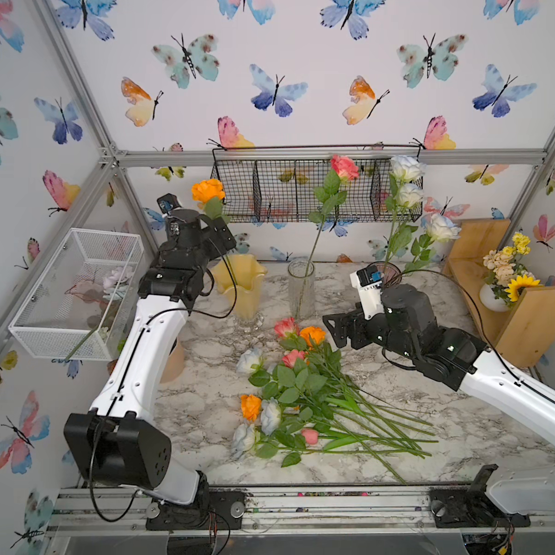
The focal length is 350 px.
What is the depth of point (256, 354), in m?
0.909
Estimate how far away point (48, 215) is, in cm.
77.7
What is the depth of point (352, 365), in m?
0.981
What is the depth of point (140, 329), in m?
0.484
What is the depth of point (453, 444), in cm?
84.8
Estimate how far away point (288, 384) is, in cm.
86.8
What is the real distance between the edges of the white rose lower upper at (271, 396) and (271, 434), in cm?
8.8
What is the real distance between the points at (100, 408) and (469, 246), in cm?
105.9
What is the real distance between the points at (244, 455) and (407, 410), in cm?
41.8
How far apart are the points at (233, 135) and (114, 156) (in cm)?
32.4
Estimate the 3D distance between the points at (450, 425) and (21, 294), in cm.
96.5
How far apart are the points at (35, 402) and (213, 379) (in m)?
0.385
